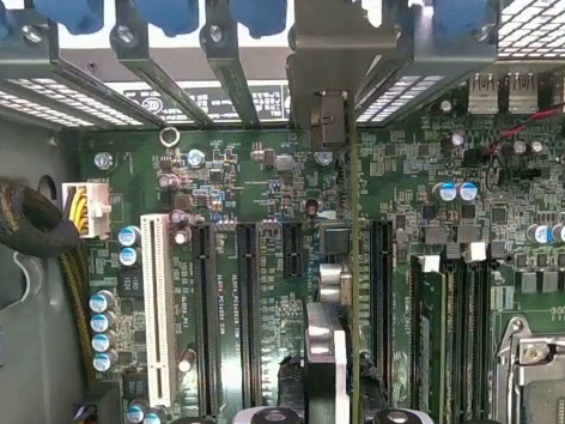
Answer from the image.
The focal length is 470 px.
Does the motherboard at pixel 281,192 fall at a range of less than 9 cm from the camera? No
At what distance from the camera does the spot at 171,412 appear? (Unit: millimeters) 222 mm
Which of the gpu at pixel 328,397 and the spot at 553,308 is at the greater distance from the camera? The spot at 553,308
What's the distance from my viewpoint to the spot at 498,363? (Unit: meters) 0.218 m
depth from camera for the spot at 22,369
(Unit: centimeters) 17.8 cm
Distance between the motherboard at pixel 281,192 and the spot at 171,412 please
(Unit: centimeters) 11.7 cm
